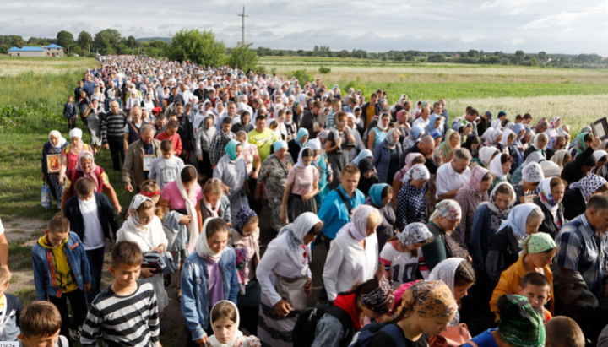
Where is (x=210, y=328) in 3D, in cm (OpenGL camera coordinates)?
(-86, -143, -420)

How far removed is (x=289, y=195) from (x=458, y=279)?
3.58 metres

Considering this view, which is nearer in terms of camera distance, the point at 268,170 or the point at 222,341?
the point at 222,341

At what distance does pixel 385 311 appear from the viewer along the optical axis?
2924mm

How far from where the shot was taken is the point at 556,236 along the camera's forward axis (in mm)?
4391

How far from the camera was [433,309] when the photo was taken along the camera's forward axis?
8.20ft

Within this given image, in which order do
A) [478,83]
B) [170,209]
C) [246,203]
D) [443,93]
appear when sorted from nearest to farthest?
[170,209], [246,203], [443,93], [478,83]

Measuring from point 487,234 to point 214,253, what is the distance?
9.38ft

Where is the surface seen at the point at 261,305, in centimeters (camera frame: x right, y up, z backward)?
(-39, -121, -415)

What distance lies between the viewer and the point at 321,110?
1151 cm

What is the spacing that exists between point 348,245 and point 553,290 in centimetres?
187

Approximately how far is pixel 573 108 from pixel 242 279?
30.1m

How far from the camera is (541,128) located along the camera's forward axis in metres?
10.6

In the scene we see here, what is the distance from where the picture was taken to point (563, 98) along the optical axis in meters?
36.5

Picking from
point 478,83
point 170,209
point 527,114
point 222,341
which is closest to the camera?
point 222,341

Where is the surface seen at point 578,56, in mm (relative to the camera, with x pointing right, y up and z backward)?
(39730, 16844, -65438)

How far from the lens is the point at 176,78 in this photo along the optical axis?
76.1ft

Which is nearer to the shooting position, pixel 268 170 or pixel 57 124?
pixel 268 170

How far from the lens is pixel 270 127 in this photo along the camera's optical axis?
9172mm

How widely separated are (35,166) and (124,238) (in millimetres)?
9682

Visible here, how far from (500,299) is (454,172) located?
12.1 feet

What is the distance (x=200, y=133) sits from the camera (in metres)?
9.33

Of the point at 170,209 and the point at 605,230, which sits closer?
the point at 605,230
